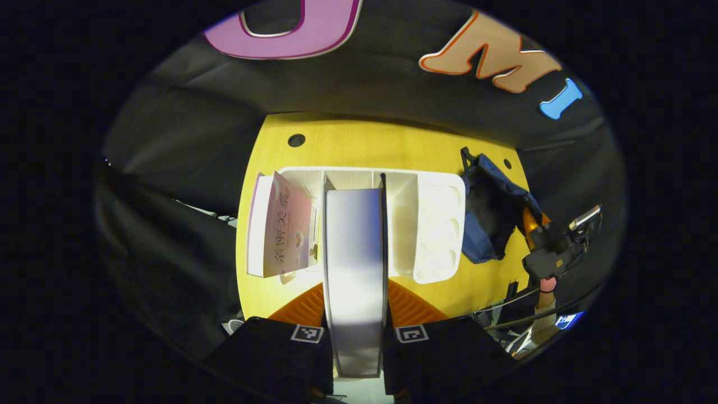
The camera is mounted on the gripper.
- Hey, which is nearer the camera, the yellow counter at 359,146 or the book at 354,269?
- the book
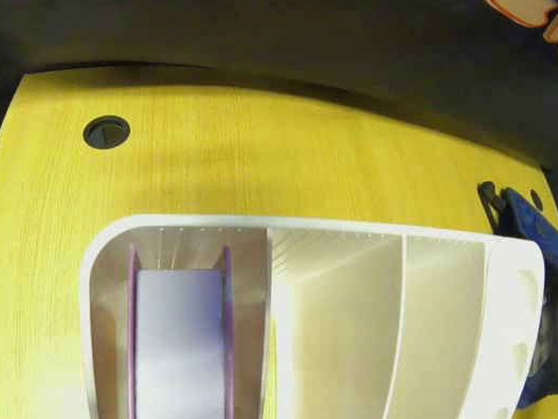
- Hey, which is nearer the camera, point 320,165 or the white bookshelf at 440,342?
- the white bookshelf at 440,342
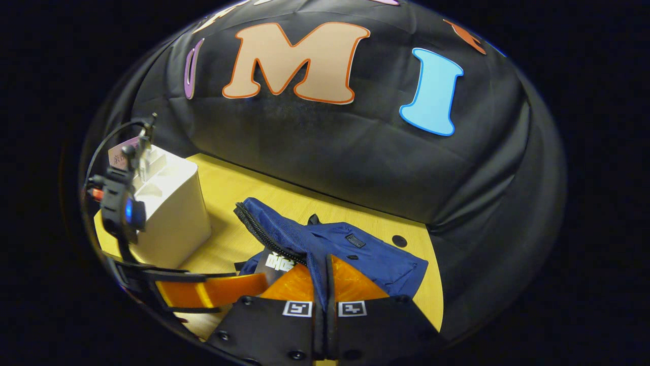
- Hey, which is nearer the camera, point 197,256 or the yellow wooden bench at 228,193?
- point 197,256
